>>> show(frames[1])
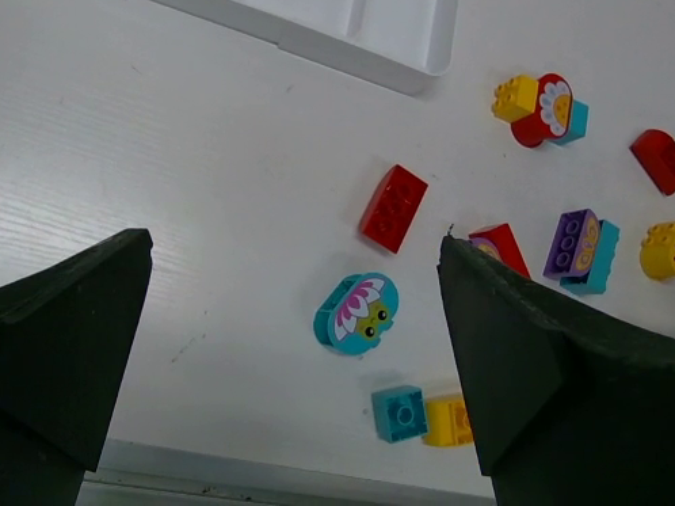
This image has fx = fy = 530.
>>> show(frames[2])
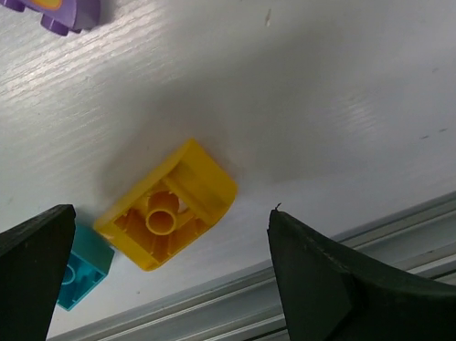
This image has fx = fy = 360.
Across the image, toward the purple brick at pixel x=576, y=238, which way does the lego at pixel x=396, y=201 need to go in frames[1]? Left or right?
right
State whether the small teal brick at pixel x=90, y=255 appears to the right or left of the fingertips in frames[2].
left
